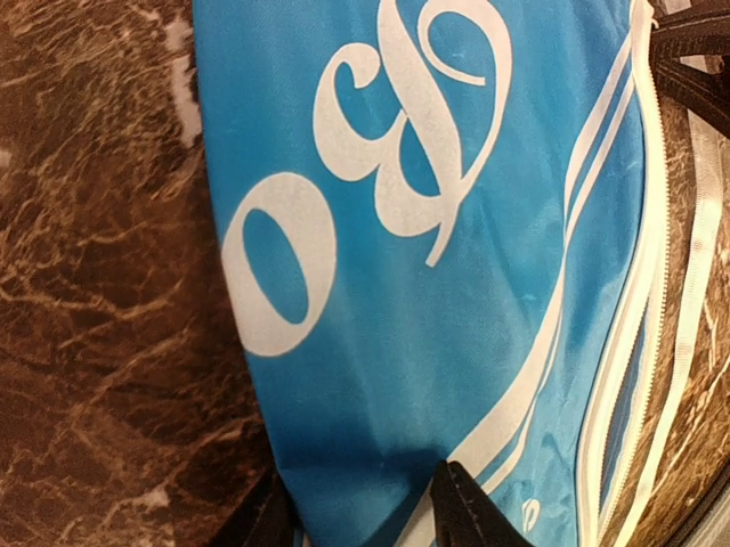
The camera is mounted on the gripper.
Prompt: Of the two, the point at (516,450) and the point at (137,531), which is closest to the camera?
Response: The point at (137,531)

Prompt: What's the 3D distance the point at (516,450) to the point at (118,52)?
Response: Roughly 0.168 m

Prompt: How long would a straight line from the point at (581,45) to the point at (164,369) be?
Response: Roughly 0.180 m

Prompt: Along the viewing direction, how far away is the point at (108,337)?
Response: Roughly 0.084 m

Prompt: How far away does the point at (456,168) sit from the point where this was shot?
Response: Roughly 0.100 m

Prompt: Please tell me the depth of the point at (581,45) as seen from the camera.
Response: Roughly 0.117 m

